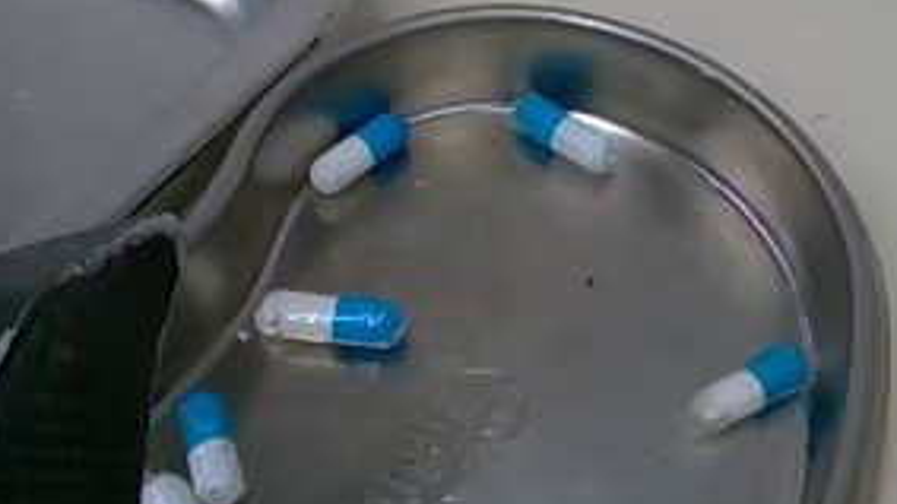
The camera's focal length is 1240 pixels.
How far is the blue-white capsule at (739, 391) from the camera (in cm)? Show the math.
Real size ~ 2.0 cm
Endpoints: (692, 416), (805, 359)
Size in the image = sqrt((805 - 692)**2 + (416 - 359)**2) = 127 px
Distance = focal length * real size / size in the image = 1240 * 2.0 / 127 = 19.5 cm
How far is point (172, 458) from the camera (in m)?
0.188
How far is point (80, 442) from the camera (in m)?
0.078
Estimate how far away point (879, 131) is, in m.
0.235
